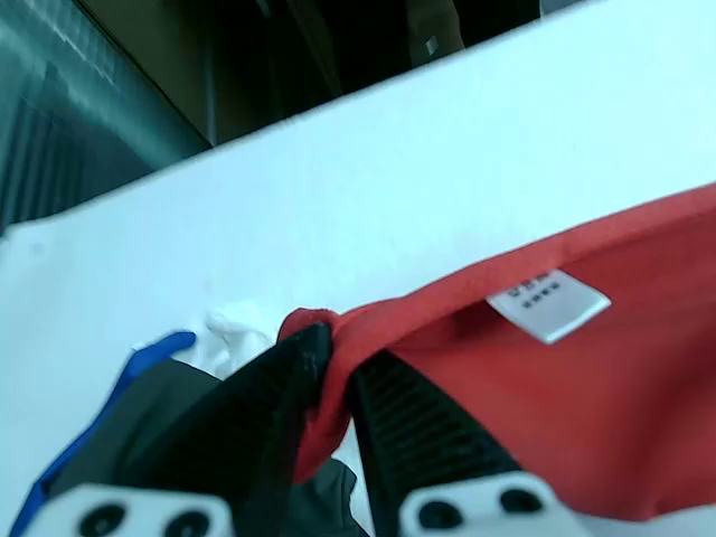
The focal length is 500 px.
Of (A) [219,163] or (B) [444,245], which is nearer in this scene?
(B) [444,245]

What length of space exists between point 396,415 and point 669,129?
0.417 m

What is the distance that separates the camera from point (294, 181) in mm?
513

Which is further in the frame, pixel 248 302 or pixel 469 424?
pixel 248 302

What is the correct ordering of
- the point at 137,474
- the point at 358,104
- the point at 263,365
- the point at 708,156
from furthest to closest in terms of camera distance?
the point at 358,104
the point at 708,156
the point at 263,365
the point at 137,474

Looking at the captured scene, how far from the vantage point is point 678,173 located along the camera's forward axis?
0.388 metres

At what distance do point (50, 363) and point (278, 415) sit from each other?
1.654 feet

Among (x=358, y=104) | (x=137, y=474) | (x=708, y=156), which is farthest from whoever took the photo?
(x=358, y=104)

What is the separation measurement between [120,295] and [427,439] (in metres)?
0.495

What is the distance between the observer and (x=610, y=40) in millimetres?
465

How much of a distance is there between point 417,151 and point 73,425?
40.6cm

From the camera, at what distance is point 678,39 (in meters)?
0.442

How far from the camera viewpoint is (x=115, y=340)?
0.492 meters

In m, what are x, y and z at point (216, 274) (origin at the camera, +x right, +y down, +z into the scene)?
(-0.137, 0.005, 0.490)

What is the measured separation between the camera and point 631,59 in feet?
1.473

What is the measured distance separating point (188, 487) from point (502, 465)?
0.052m

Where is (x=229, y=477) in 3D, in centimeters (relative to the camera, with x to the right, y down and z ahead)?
(-2.1, 3.4, 8.3)

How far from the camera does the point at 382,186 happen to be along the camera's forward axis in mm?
475

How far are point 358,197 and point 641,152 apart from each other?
0.239 metres

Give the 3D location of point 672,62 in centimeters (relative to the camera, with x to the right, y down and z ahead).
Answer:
(27.1, -17.8, 43.4)

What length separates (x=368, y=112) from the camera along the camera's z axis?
524mm

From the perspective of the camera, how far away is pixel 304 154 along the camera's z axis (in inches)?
20.68
